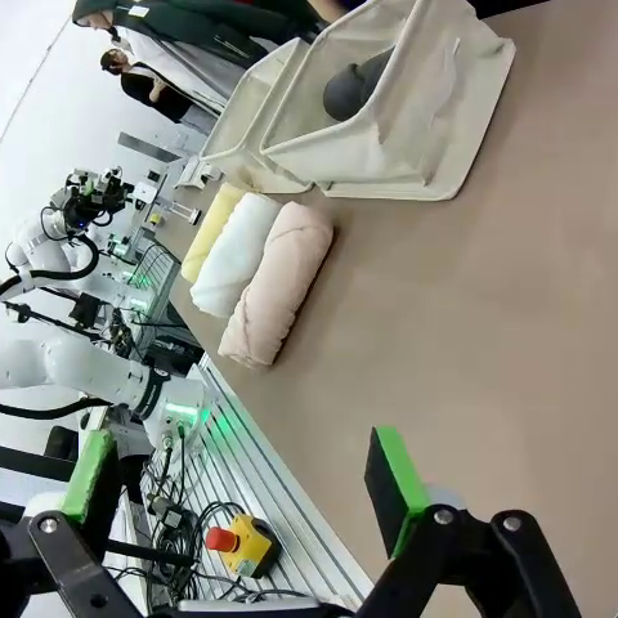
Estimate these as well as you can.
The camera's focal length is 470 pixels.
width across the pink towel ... 0.07m
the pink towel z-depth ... 0.57m
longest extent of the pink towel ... 0.21m
